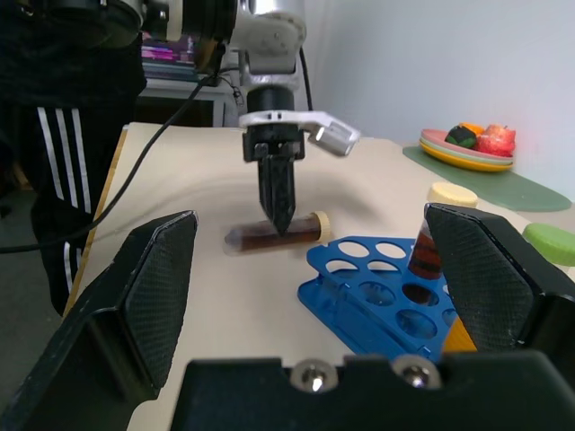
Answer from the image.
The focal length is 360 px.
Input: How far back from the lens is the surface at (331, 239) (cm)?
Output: 40.0 centimetres
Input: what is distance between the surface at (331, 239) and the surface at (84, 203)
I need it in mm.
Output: 712 millimetres
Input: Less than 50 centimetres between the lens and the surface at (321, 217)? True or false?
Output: true
